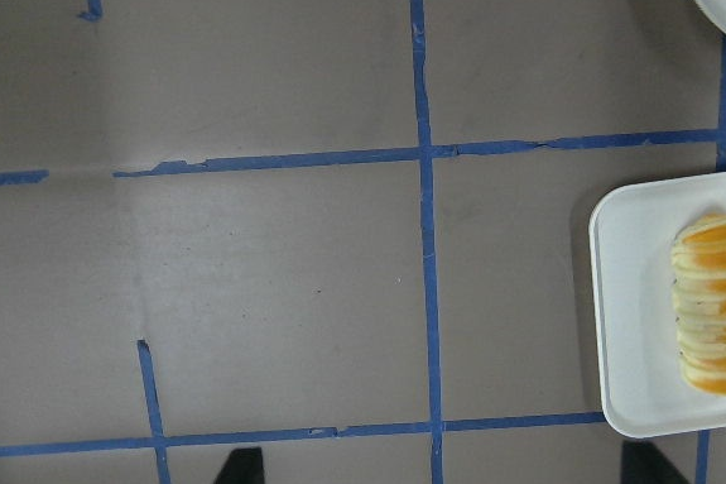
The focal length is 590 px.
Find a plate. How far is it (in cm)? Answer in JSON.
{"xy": [635, 225], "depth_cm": 47.4}
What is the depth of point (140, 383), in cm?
50.2
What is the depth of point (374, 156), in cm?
46.3
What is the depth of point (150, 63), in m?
0.446
